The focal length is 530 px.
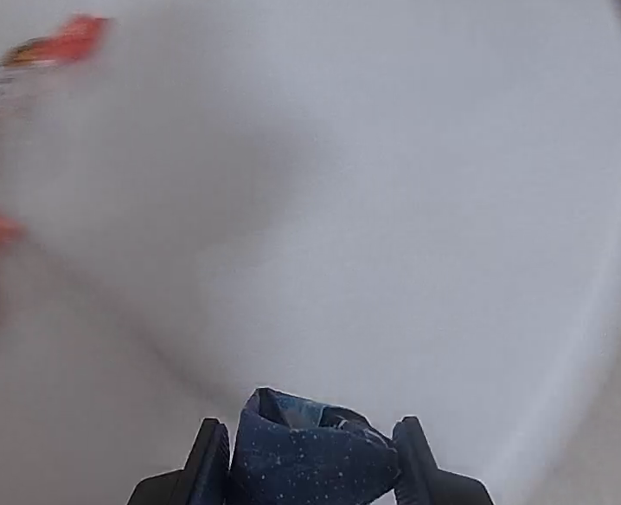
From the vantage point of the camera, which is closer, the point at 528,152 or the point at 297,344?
the point at 297,344

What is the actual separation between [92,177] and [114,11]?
0.216 meters

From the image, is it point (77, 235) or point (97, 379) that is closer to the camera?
point (97, 379)

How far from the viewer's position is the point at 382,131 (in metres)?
0.295

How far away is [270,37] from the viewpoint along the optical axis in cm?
36.3

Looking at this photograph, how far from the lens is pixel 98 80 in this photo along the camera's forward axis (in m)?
0.374

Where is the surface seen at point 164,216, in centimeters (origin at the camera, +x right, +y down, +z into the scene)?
(-8.0, -2.0, 28.7)

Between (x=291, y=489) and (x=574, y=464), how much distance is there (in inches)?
36.76

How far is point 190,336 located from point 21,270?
12.7cm

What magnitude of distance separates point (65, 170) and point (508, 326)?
0.929 feet

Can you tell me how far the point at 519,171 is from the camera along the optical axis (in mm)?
267

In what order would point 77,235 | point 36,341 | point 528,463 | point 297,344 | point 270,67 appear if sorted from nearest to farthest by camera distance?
point 528,463 < point 297,344 < point 36,341 < point 77,235 < point 270,67

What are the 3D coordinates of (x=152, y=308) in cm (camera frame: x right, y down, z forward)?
(-7.8, 2.7, 25.7)

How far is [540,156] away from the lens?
27.1 cm

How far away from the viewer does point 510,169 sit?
0.880 feet

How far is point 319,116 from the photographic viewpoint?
0.310 meters

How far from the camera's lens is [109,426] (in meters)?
0.226

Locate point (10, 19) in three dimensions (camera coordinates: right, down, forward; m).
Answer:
(-0.332, -0.269, 0.491)

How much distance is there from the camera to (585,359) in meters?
0.210

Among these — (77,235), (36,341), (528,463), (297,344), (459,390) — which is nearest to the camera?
(528,463)

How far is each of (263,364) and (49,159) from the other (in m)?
0.222

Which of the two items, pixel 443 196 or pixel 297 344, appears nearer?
pixel 297 344

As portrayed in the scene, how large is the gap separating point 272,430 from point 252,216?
7.01 inches
